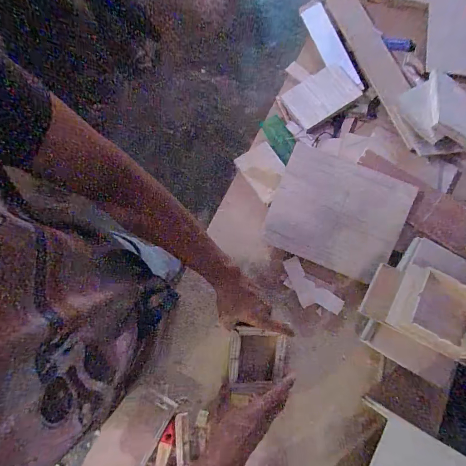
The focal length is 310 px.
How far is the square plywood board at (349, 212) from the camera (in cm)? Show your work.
Edge pixels: (277, 188), (399, 238)
True span ≈ 25.5 cm
Span in pixels = √((399 − 277)² + (238 − 188)²) = 132 px
Depth = focal length × true span / span in pixels = 310 × 25.5 / 132 = 59.9 cm
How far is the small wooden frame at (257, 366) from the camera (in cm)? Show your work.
Edge pixels: (249, 327), (249, 396)
True span ≈ 12.2 cm
Span in pixels = 396 − 327 = 69 px
Depth = focal length × true span / span in pixels = 310 × 12.2 / 69 = 54.8 cm
